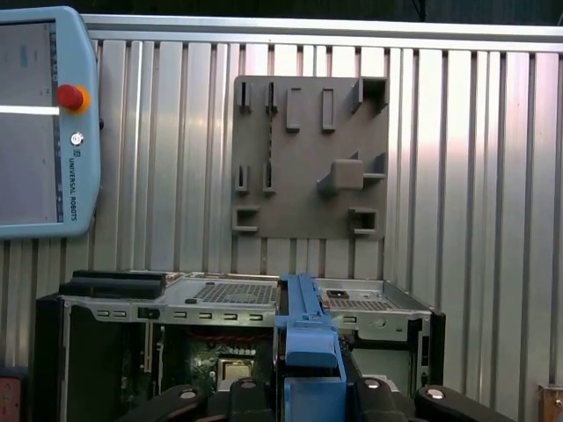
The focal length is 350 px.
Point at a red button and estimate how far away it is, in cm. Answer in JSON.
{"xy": [69, 96], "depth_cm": 41.7}
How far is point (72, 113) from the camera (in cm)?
43.5
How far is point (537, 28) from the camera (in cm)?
47.1
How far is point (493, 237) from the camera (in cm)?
47.0
